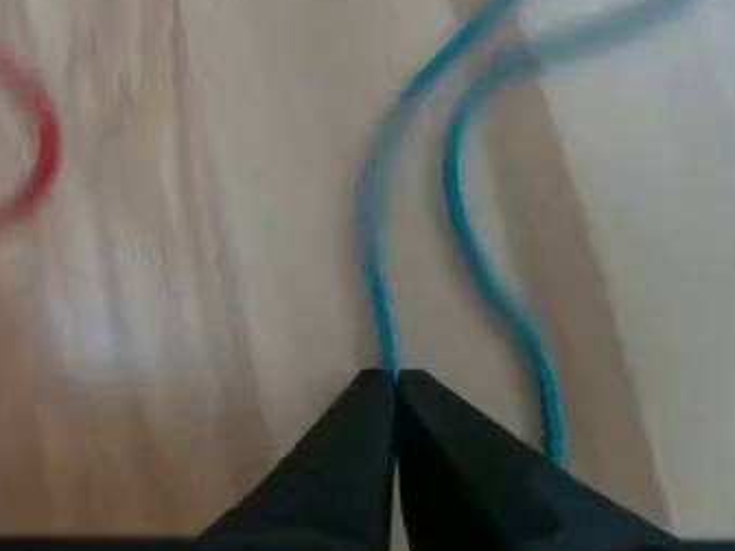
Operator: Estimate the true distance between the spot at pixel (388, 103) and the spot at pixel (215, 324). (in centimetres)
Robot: 4.7
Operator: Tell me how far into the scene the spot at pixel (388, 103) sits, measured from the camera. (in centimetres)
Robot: 12.0
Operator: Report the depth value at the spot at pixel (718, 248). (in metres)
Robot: 0.120
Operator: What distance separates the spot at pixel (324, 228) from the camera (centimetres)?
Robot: 11.8
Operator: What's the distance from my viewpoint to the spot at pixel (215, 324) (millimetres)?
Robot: 115
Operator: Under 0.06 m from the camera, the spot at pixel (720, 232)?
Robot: No.
